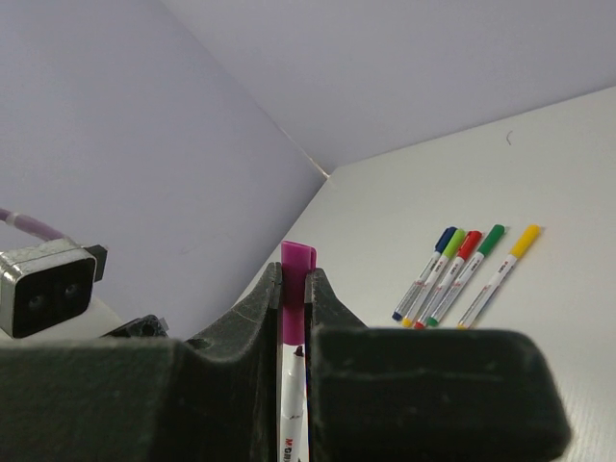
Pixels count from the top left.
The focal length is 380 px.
Q: What's the z-distance of the spot at pixel (231, 327) from the camera? (Unit: cm)
A: 8.5 centimeters
Q: Camera-to-spot at pixel (115, 27) range? (Unit: cm)
A: 75.5 centimeters
Q: Guess how far the spot at pixel (401, 76) is from the lens. (Unit: cm)
A: 63.1 centimeters
Q: How far away from the viewer does the spot at pixel (329, 165) sit? (Unit: cm)
A: 96.9 centimeters
Q: What's the range from the camera to the spot at pixel (259, 328)? (Unit: cm)
A: 8.4 centimeters
Q: When you look at this photo, can you tell me which of the two, the spot at pixel (259, 137) or the spot at pixel (548, 162), is positioned farther away from the camera that took it?
A: the spot at pixel (259, 137)
Q: Using depth, how far is the spot at pixel (259, 137) from the spot at pixel (329, 165)? (Unit: cm)
A: 18.9 centimeters
Q: What is the direct line distance between the spot at pixel (115, 27) and the spot at pixel (259, 328)? (Unit: cm)
A: 88.6 centimeters
